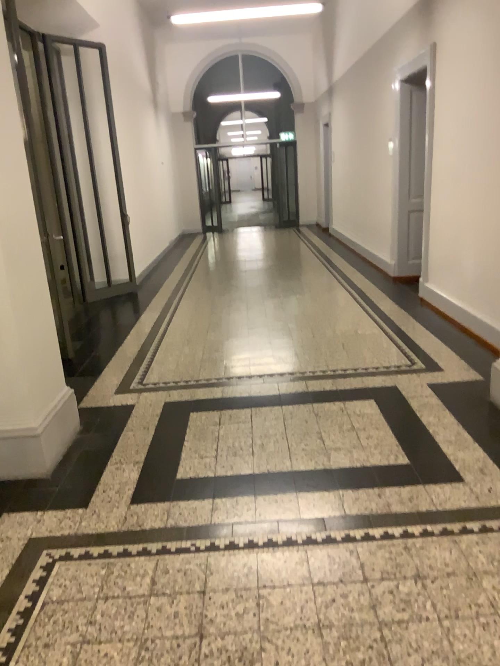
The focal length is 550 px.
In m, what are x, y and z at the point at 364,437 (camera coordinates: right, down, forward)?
(0.67, 0.65, 3.20)

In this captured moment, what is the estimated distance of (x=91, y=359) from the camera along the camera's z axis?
487 centimetres

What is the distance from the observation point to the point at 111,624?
1949mm

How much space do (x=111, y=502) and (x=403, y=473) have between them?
1.46 m

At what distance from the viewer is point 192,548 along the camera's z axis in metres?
2.32

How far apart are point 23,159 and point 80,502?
1.81 m

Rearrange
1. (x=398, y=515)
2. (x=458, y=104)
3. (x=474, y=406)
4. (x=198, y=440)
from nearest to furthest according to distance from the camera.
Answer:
(x=398, y=515), (x=198, y=440), (x=474, y=406), (x=458, y=104)

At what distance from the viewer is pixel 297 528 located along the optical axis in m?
2.41

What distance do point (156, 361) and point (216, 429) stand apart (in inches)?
58.8

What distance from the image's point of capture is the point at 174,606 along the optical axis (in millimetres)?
2012

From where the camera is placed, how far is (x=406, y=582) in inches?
81.1

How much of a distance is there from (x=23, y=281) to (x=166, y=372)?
181cm

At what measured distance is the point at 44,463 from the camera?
9.86 feet

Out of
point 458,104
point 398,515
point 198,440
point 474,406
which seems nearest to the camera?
point 398,515

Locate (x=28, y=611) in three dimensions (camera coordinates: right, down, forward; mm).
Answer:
(-813, 1056, 2033)

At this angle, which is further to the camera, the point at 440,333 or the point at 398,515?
the point at 440,333

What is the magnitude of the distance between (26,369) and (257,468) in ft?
4.37

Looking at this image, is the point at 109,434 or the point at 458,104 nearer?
the point at 109,434

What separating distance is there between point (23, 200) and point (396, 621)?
2.58 meters

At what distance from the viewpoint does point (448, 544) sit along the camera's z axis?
2254 mm

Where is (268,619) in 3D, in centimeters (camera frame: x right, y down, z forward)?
(7, 103, 193)

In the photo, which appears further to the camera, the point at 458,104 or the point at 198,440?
the point at 458,104

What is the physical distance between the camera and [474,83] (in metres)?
4.36
